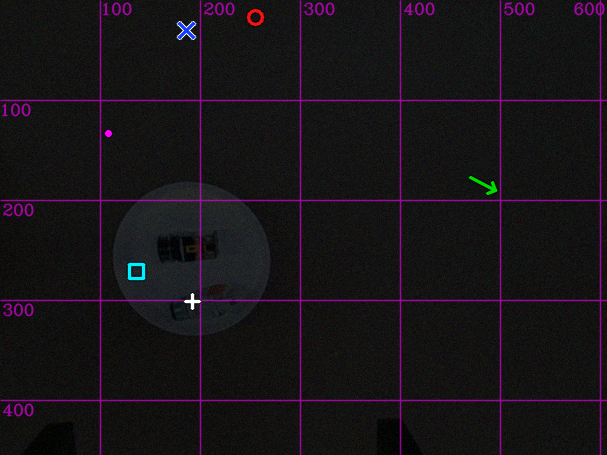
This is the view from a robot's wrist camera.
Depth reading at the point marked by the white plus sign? 586 millimetres
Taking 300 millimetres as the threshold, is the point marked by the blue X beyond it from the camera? yes
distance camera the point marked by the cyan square 598 millimetres
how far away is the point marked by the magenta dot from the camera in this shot 576 millimetres
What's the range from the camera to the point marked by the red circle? 564 millimetres
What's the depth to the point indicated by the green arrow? 609 millimetres
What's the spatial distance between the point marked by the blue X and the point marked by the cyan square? 283 millimetres
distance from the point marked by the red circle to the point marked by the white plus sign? 325 millimetres
